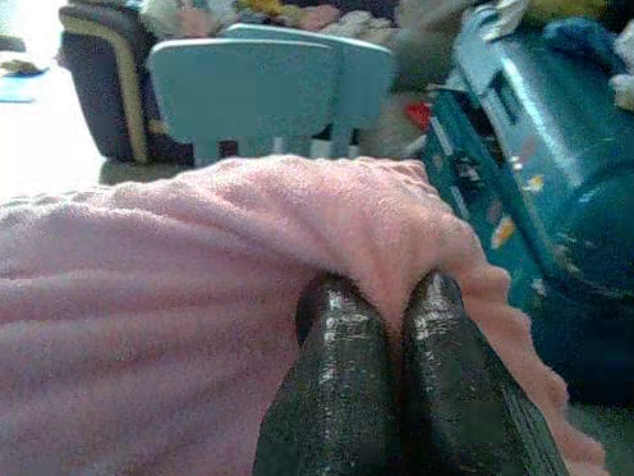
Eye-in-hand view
point (602, 253) depth (m): 0.443
point (545, 22) camera distance (m): 0.767
depth of point (134, 448) (m): 0.091
camera range to point (138, 415) (m): 0.094
point (262, 366) distance to camera (m): 0.102
depth at point (64, 320) (m): 0.099
